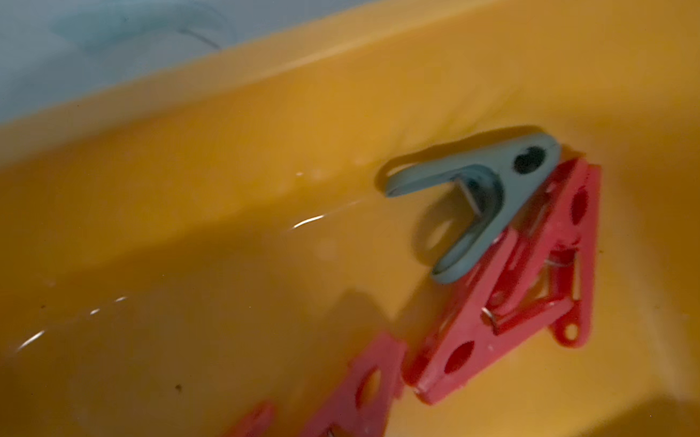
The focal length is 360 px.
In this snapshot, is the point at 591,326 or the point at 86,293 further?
the point at 591,326

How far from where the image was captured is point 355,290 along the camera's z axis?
0.112m

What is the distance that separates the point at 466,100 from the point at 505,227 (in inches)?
1.60

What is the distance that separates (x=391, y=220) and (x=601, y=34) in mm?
65

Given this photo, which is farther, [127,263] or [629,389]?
[629,389]

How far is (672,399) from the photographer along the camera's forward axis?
0.126 metres

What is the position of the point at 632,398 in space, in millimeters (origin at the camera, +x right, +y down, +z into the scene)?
(96, 58, 124)

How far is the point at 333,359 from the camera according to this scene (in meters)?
0.108

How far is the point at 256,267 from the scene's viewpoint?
10.7 cm

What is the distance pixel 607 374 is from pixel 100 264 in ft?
0.530

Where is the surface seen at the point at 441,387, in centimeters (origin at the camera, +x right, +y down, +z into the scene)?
(2.7, 4.8, 10.6)

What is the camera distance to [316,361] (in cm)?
10.7

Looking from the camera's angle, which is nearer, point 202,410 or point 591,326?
point 202,410

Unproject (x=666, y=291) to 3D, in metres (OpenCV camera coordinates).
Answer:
(0.105, 0.024, 0.125)

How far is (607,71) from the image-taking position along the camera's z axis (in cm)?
9.8

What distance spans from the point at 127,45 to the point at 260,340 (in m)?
0.096

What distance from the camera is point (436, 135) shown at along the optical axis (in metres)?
0.104

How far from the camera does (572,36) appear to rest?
8.8 centimetres

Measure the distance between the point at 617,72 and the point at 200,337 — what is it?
130 mm

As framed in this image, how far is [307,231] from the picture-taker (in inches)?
4.39

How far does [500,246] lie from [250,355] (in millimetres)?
82
